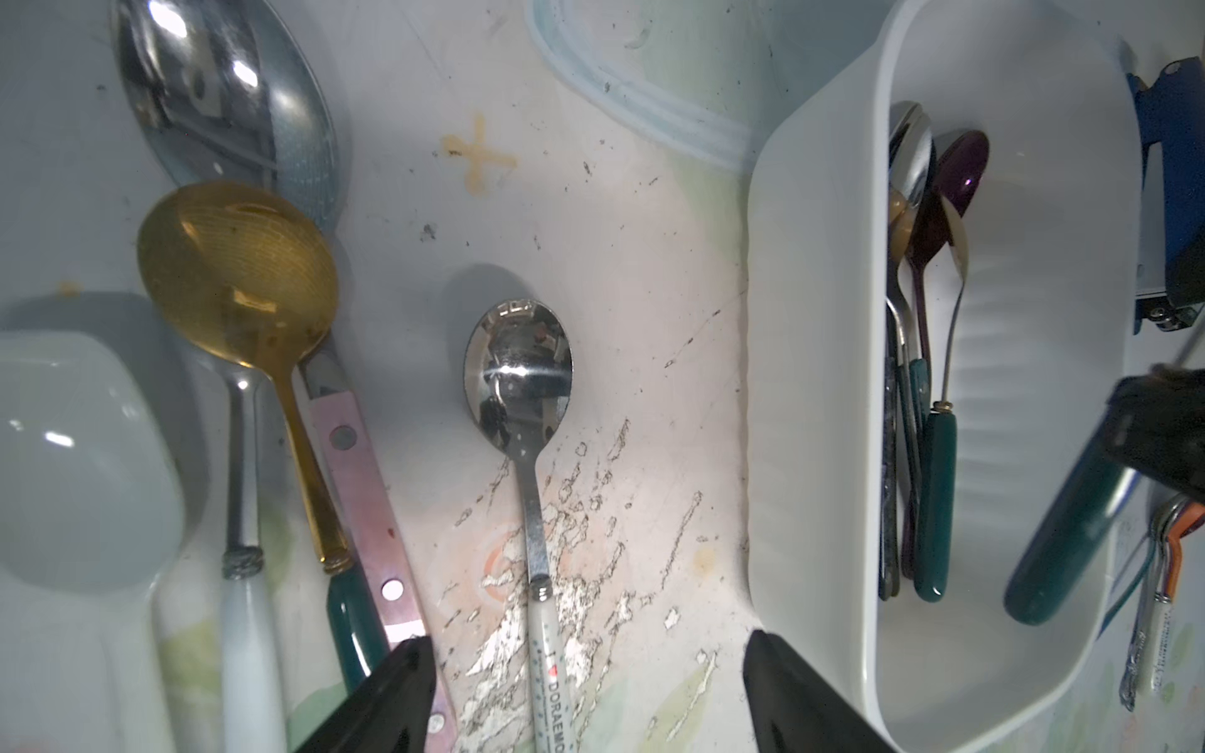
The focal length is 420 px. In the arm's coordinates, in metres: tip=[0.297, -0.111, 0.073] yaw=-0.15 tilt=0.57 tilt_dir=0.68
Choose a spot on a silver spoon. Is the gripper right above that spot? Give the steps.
Silver spoon: at (516, 356)
Going straight down, the gripper lands at: (527, 539)
Offset right in the picture ≈ -0.007 m
Offset up in the picture ≈ 0.059 m
Picture right, in the arm's axes = (cos(yaw), sin(yaw)) = (cos(-0.15), sin(-0.15)) = (0.989, -0.149)
Picture up, in the arm's axes = (-sin(yaw), cos(yaw)) = (0.149, 0.989)
Move = offset right * picture right + offset up * picture up = -0.007 * (0.989, -0.149) + 0.059 * (0.149, 0.989) = (0.002, 0.059) m
Target = tip + move = (0.297, -0.111) + (0.002, 0.059) = (0.299, -0.052) m
Distance to move = sqrt(0.002^2 + 0.059^2) = 0.059 m
Lined up (within 0.02 m)? 0.059 >= 0.02, so no
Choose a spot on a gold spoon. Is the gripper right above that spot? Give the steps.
Gold spoon: at (236, 265)
Going straight down, the gripper lands at: (527, 539)
Offset right in the picture ≈ -0.075 m
Offset up in the picture ≈ 0.080 m
Picture right, in the arm's axes = (cos(yaw), sin(yaw)) = (cos(-0.15), sin(-0.15)) = (0.989, -0.149)
Picture up, in the arm's axes = (-sin(yaw), cos(yaw)) = (0.149, 0.989)
Move = offset right * picture right + offset up * picture up = -0.075 * (0.989, -0.149) + 0.080 * (0.149, 0.989) = (-0.062, 0.090) m
Target = tip + move = (0.297, -0.111) + (-0.062, 0.090) = (0.235, -0.021) m
Distance to move = sqrt((-0.062)^2 + 0.090^2) = 0.109 m
Lined up (within 0.02 m)? 0.109 >= 0.02, so no
